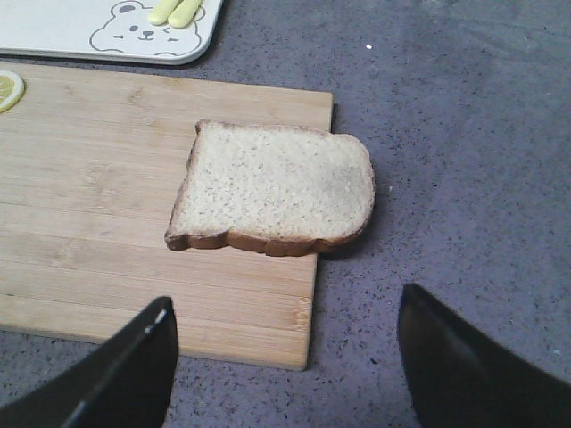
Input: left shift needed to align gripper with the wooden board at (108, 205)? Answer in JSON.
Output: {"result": true}
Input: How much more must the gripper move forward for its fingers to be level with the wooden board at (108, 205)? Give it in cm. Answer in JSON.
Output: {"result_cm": 20.4}
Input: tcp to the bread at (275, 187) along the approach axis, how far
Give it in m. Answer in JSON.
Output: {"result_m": 0.198}
